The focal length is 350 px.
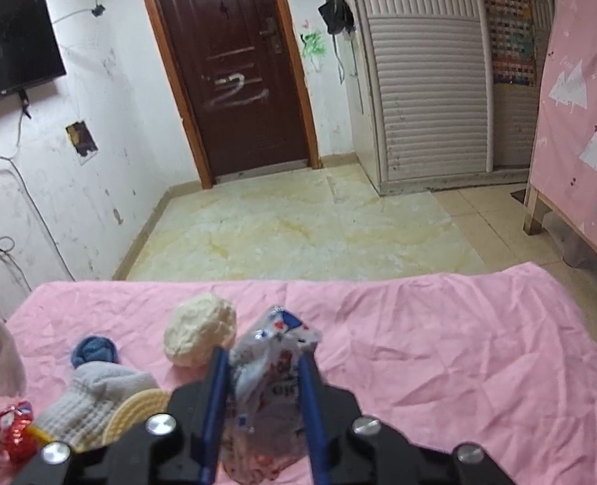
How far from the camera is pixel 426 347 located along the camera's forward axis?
207mm

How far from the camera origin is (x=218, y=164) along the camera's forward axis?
2.514m

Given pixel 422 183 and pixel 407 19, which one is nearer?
pixel 407 19

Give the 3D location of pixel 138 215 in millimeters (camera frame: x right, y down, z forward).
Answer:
(-997, -186, 2020)

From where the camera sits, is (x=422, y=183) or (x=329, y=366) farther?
(x=422, y=183)

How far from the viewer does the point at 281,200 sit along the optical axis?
2.164m

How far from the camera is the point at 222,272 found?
1.622m

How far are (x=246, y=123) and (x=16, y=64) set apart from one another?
5.374ft

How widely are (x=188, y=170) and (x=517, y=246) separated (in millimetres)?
2223

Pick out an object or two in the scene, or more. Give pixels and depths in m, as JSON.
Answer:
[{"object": "tiled floor", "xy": [301, 229], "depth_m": 1.837}, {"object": "pink sheet", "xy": [425, 375], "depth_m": 0.190}]

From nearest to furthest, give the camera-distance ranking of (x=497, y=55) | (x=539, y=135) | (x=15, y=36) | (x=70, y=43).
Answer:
1. (x=15, y=36)
2. (x=539, y=135)
3. (x=70, y=43)
4. (x=497, y=55)

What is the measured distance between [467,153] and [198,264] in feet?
5.469

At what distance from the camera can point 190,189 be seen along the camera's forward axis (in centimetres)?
256.2

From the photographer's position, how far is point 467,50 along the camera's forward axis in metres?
1.522

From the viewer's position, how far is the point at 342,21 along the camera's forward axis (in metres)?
1.485

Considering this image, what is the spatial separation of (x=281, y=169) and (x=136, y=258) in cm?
123.8

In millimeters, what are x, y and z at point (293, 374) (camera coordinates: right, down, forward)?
(-1, 44, 110)

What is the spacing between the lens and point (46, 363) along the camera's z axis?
24.2 cm
